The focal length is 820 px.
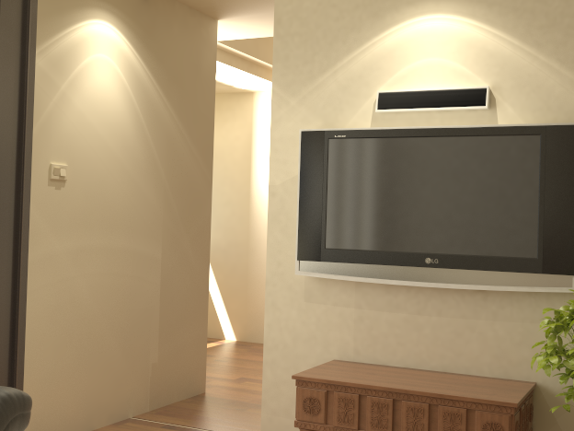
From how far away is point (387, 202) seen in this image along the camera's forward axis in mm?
4051

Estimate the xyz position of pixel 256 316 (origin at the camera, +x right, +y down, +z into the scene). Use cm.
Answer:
(-31, 100, 810)

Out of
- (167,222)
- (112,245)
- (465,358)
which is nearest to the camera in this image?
(465,358)

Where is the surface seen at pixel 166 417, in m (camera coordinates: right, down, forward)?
(-0.73, 1.22, 4.91)

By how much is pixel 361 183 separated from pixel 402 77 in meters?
0.58

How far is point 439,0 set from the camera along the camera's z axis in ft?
13.4

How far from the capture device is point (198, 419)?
4899mm

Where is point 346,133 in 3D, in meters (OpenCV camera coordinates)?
(0.30, -0.42, 4.15)

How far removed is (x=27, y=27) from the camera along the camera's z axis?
13.1 feet

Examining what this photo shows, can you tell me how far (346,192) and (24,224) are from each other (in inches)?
63.7

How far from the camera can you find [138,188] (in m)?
4.88

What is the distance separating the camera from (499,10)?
396cm

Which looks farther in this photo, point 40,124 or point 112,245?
point 112,245

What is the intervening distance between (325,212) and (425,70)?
2.85 feet

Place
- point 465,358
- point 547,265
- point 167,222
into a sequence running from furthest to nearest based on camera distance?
point 167,222, point 465,358, point 547,265

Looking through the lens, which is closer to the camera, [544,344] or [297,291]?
[544,344]

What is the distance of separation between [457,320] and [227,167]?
4600mm

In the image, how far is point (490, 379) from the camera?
12.7 ft

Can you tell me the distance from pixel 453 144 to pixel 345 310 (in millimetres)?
1024

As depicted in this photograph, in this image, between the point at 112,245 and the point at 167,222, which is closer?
the point at 112,245

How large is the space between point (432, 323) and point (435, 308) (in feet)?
0.26

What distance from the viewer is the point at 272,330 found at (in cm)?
443

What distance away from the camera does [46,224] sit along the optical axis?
415 cm
